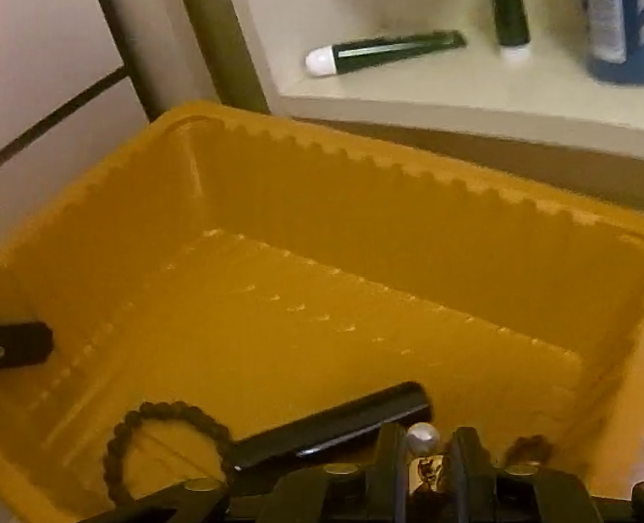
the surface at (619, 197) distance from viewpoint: 33.9 centimetres
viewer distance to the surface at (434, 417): 25.2 centimetres
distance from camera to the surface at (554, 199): 24.0 centimetres
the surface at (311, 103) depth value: 32.0 centimetres
